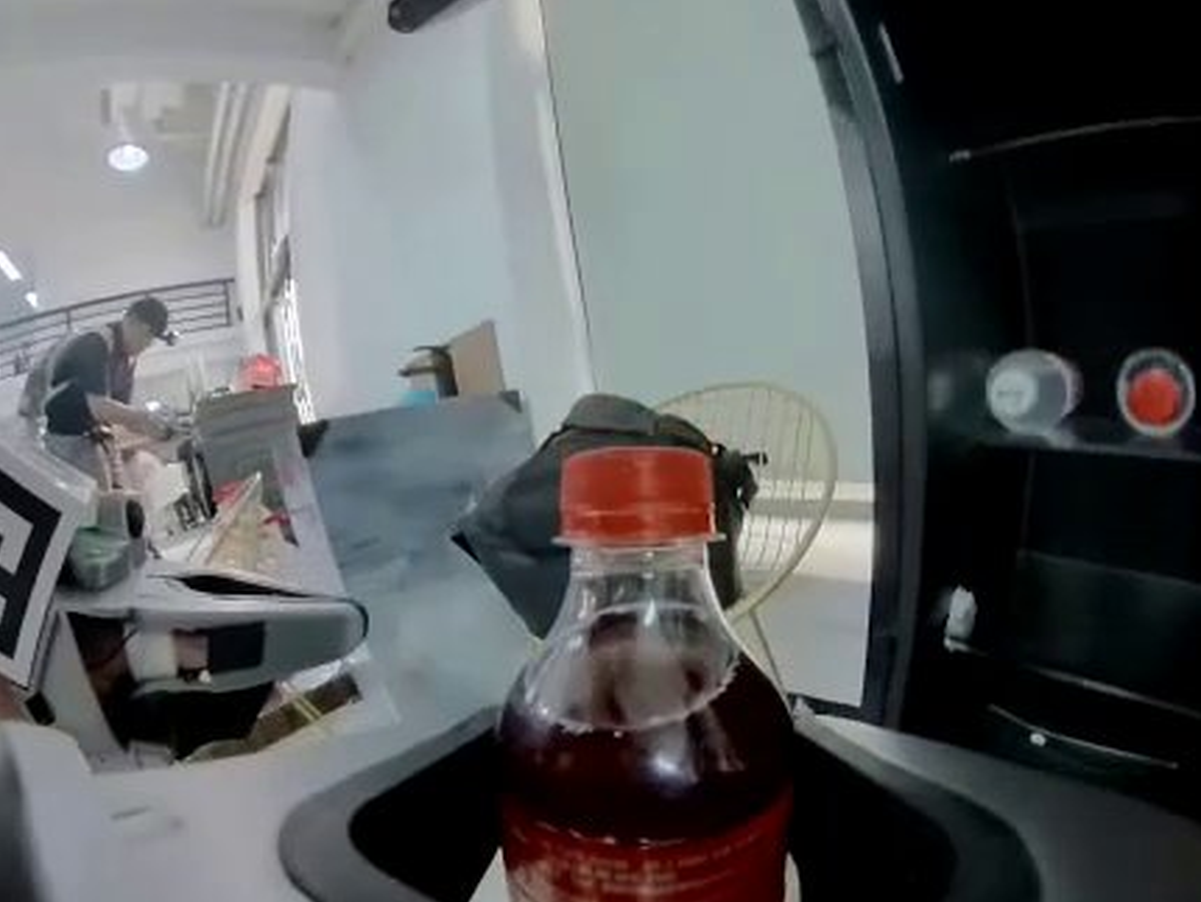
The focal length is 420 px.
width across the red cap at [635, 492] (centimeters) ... 2.1
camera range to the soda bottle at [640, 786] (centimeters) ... 7.3
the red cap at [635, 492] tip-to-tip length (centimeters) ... 3.3
